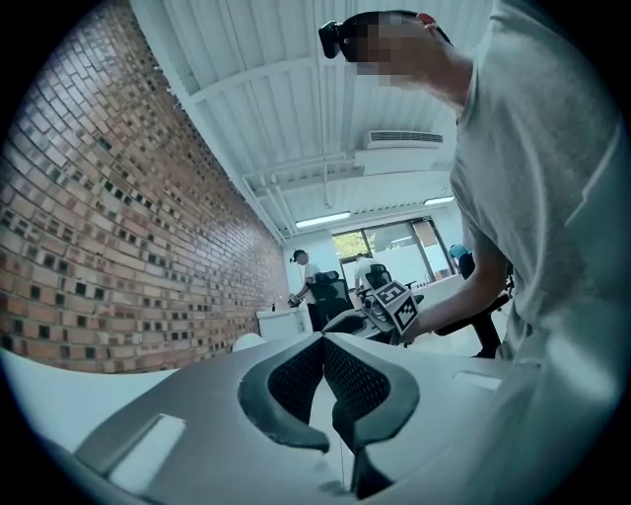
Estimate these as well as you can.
Along the viewing direction, how far away is pixel (402, 149)? Close to 1.8 m.
How far off is pixel (405, 184) from whoever took this picture? 3.1 m from the camera.
Give the depth of pixel (396, 125) relative to the camera. The depth is 1.7 m.
Quick one: depth of pixel (398, 230)? It's 4.3 m away.
distance from camera to pixel (341, 276)? Its depth is about 3.6 m.
depth check: pixel (400, 167) beyond pixel (393, 150)? yes
how far away is pixel (402, 149) from pixel (396, 125) Close to 0.4 m.
